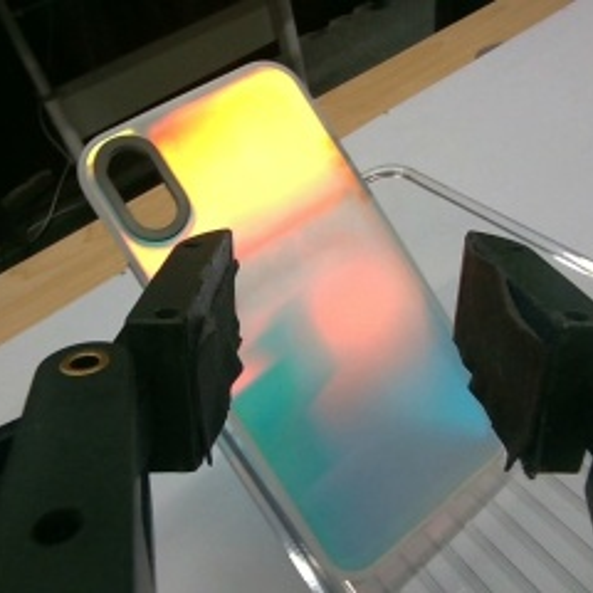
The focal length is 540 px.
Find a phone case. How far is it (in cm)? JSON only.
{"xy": [359, 438], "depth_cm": 16.1}
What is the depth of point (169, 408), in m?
0.082
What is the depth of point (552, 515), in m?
0.162
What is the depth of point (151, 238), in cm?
15.0
